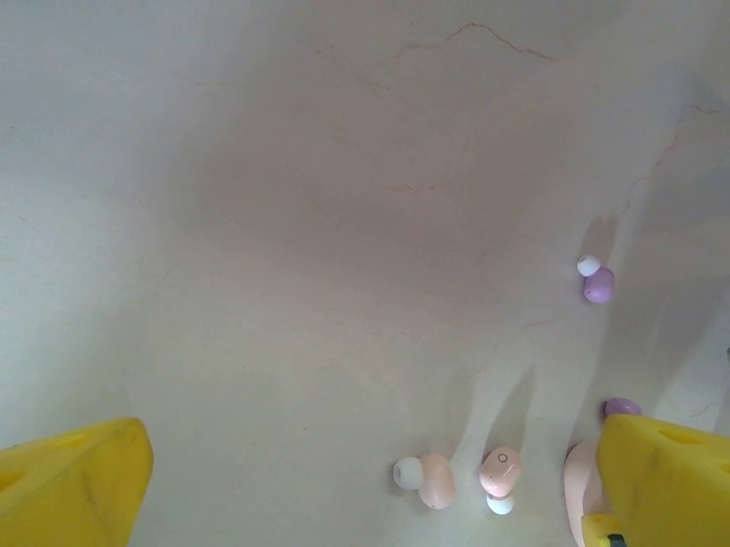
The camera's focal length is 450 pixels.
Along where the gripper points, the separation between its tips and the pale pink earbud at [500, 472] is 6.8 centimetres.
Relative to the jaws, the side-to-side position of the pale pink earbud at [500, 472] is 5.6 centimetres right.
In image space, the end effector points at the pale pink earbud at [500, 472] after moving down.
